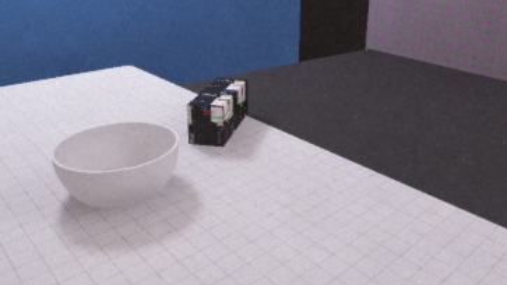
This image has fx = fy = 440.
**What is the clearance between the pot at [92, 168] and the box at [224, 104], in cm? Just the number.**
4.7

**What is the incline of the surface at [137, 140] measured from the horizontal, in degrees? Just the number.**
75

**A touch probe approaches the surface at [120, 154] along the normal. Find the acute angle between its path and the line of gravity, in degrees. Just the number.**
61

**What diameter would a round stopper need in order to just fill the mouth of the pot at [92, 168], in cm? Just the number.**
9.9

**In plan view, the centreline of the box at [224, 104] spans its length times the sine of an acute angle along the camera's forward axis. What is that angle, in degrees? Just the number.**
76

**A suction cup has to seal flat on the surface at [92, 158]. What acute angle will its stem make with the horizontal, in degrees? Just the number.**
26

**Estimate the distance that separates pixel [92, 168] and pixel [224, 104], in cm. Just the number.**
14.2

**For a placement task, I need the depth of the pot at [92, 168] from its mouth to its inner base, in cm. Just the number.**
3.9

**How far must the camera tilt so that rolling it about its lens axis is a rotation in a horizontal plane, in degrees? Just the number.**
65

